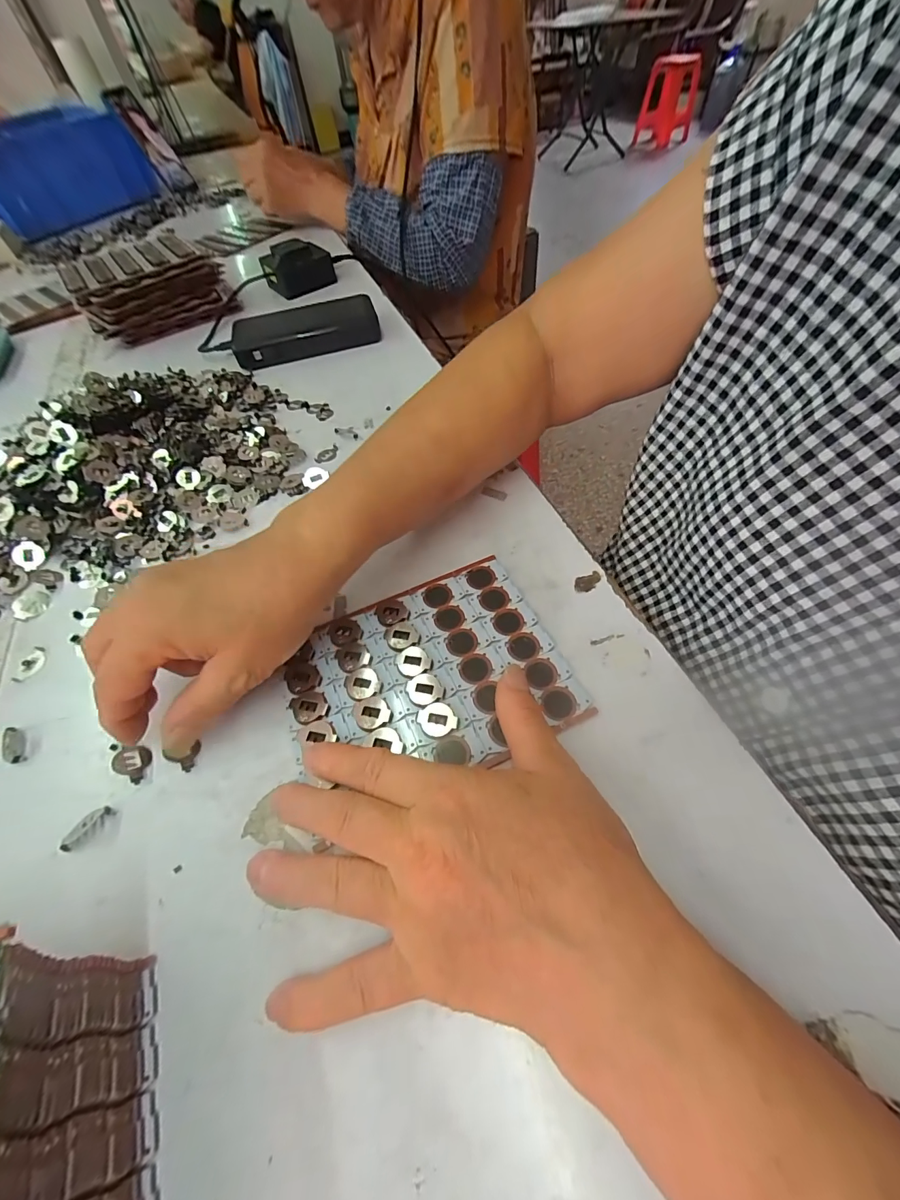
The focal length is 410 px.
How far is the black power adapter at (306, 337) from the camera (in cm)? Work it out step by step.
Edges: (231, 349), (378, 317)
Physical span ≈ 16.6 cm
Apparent span = √((378 − 231)² + (349 − 317)²) = 150 px
Depth = focal length × physical span ÷ apparent span = 410 × 16.6 ÷ 150 = 45.4 cm
